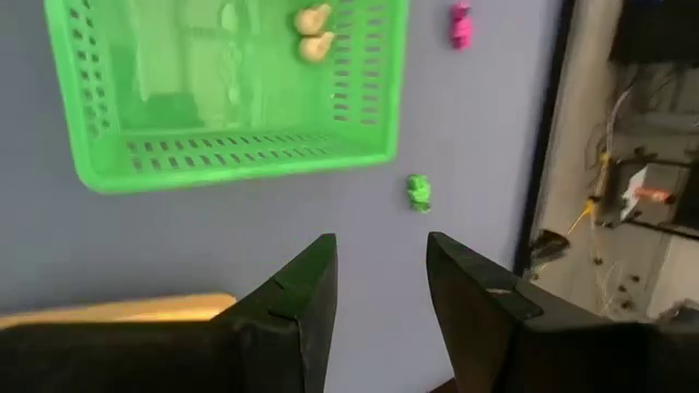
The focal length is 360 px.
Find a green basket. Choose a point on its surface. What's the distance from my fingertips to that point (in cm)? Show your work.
Where the fingertips would meet: pixel (381, 257), depth ≈ 10.9 cm
Green basket: pixel (200, 104), depth ≈ 19.5 cm
Forward = object depth − fingertip depth = 19.5 − 10.9 = 8.6 cm
Right of the fingertips ≈ -9.2 cm
Down from the fingertips ≈ -7.0 cm
Distance = √(forward² + right² + down²) = √(8.6² + (-9.2)² + (-7.0)²) = 14.4 cm
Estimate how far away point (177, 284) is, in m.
0.21
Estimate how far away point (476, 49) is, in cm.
31.3
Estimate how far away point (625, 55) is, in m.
2.35
